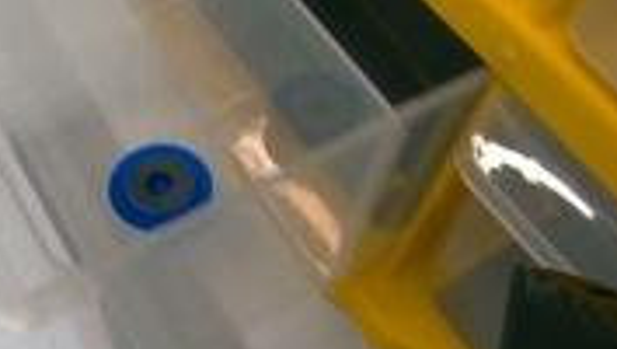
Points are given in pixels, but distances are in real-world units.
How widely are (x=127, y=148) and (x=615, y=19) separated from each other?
166 millimetres

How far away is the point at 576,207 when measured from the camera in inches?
5.64

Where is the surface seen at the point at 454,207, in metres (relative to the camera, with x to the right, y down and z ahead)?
(0.033, 0.008, 0.188)

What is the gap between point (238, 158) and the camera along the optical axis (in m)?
0.254

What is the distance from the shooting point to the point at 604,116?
133 mm

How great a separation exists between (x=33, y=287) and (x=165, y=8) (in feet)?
0.476

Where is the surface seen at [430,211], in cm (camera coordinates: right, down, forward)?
(2.7, 0.9, 18.8)

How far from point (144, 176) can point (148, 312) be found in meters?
0.065

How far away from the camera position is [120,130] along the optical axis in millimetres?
259

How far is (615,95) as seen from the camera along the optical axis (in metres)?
0.133

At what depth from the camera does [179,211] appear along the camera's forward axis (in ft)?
0.684

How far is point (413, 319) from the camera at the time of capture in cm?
21.2

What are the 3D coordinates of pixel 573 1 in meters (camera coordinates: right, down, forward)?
(0.041, -0.027, 0.134)

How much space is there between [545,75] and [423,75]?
0.389 ft

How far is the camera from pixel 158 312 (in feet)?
0.518

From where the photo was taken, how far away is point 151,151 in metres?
0.216
